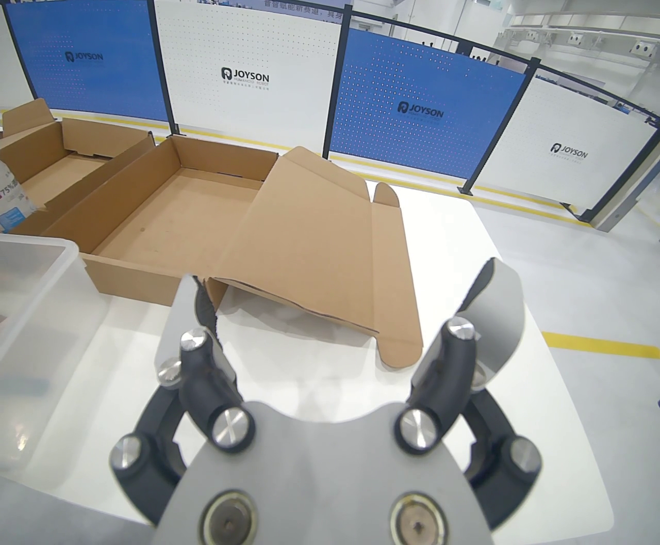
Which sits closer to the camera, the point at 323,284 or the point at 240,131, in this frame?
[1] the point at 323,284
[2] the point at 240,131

1

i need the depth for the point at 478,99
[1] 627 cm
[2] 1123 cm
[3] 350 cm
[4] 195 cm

4

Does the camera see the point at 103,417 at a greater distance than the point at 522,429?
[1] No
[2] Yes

1

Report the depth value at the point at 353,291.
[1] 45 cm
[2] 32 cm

2

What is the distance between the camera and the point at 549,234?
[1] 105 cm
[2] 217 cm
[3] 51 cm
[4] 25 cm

2

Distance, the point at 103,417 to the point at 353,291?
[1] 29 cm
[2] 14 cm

1

